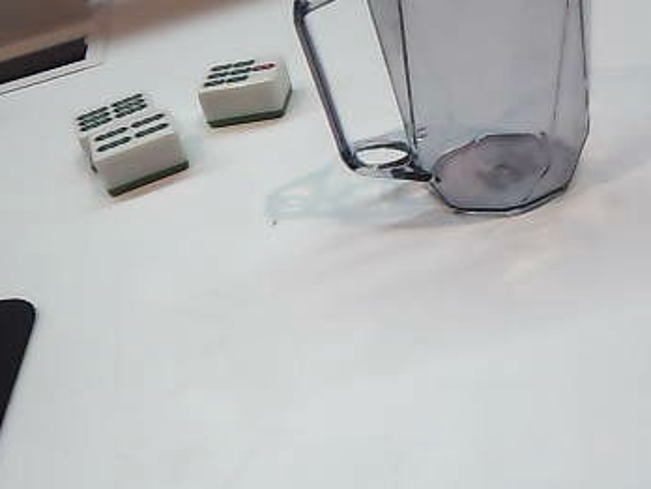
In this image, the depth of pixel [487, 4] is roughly 27.6 cm.
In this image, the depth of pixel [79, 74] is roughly 57.1 cm.
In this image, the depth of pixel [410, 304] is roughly 30.3 cm.
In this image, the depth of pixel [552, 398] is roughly 25.4 cm.
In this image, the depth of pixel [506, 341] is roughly 27.8 cm.
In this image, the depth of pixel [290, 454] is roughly 26.0 cm.
